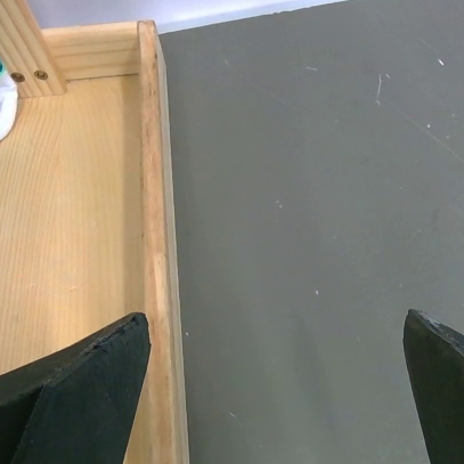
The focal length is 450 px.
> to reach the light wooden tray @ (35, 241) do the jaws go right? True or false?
False.
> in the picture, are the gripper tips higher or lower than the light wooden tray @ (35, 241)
Lower.
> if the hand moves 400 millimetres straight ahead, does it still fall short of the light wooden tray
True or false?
False.
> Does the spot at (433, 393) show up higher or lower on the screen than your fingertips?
Lower.
